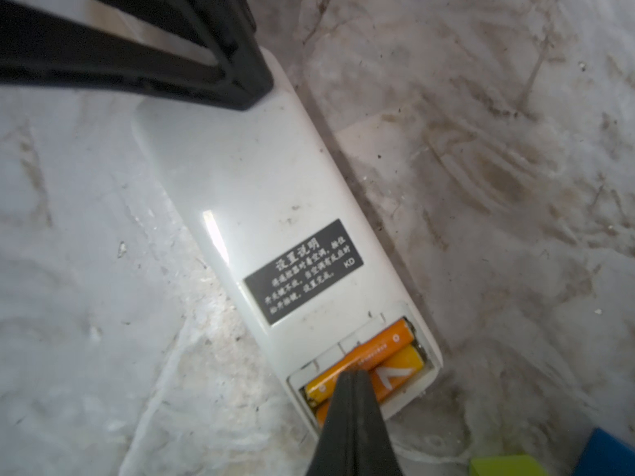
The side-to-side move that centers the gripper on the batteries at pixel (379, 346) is 1 cm right.
